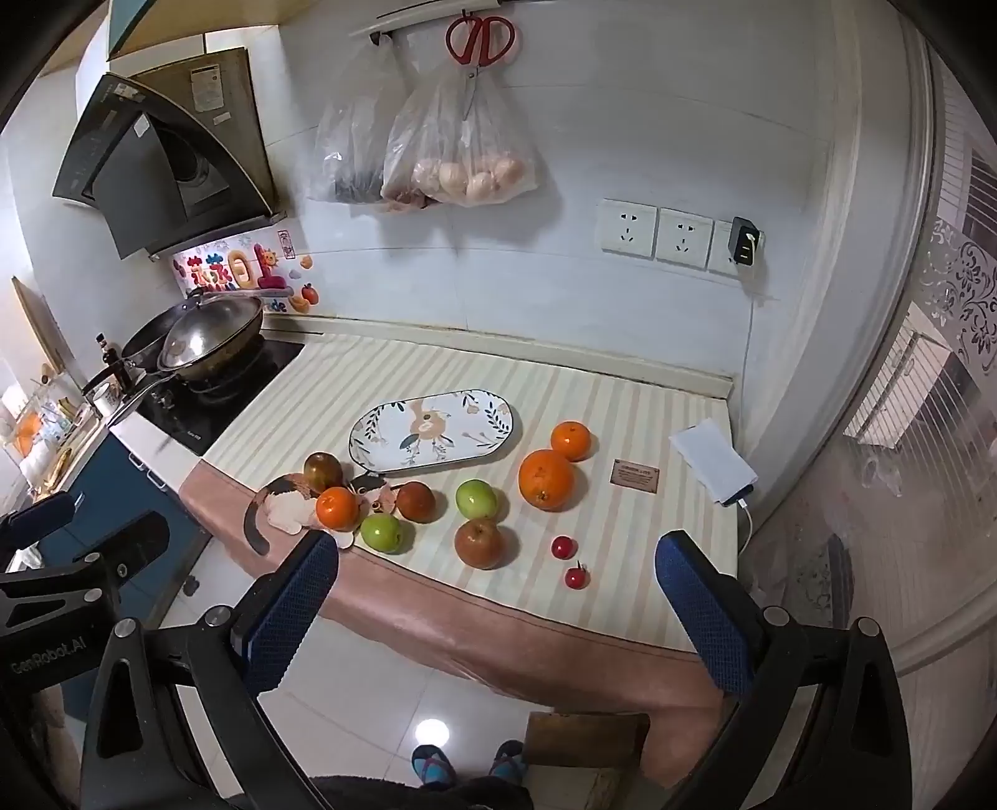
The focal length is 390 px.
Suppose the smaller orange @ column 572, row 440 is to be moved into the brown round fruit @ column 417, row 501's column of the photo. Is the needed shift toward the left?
yes
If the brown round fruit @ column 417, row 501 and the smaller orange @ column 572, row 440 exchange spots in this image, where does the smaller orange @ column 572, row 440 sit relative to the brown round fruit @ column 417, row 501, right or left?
left
